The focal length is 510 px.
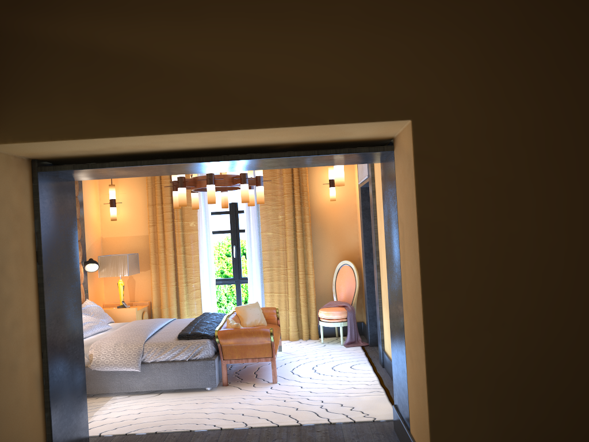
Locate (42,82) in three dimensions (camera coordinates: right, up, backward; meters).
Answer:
(-1.45, 0.86, -2.94)

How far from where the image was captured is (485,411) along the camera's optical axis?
2.91 meters

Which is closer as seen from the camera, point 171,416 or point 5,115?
point 5,115

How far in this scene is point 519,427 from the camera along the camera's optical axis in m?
2.91

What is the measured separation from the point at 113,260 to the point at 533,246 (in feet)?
18.6

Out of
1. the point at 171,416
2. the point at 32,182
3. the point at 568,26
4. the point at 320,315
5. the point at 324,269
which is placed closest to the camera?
the point at 568,26

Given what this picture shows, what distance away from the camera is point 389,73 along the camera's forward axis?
2.92 m

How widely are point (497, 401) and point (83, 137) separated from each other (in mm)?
2813

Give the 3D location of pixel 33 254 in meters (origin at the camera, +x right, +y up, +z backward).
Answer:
(-1.77, -0.15, -3.45)

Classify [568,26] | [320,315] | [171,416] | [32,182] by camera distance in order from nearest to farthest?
[568,26] < [32,182] < [171,416] < [320,315]

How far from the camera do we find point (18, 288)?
325 cm

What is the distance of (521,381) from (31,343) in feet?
10.1

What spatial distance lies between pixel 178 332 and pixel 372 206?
2630 millimetres

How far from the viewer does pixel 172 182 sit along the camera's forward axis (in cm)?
581

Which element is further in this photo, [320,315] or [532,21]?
[320,315]

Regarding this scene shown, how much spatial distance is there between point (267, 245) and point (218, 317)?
160 centimetres

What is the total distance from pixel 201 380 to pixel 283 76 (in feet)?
11.4

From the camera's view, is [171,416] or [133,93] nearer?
[133,93]

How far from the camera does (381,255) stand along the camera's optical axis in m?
5.67

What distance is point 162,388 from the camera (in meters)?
5.26

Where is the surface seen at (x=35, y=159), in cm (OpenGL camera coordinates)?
(-177, 49, -349)

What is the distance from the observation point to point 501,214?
9.55ft

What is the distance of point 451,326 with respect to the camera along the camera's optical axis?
9.55ft
